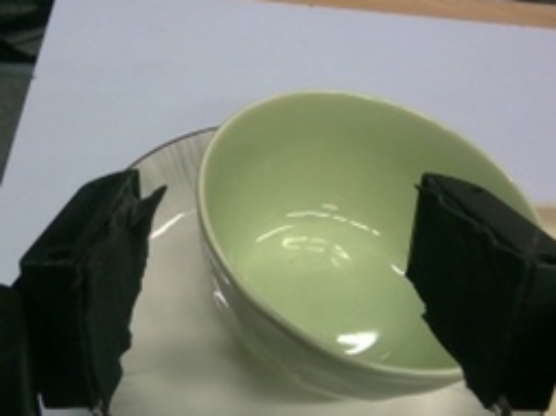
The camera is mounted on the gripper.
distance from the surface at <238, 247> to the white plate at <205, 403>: 6.4 centimeters
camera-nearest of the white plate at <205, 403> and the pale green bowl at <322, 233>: the white plate
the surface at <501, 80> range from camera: 39.8 centimeters
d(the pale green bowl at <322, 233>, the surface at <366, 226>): 2.1 centimeters
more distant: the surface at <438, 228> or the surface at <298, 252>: the surface at <298, 252>
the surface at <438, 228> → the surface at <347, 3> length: 43.0 centimeters
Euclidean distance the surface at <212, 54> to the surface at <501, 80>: 22.2 centimeters
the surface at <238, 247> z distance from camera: 21.7 centimeters
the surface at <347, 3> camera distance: 47.6 centimeters
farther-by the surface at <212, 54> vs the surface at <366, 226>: 10.3 centimeters
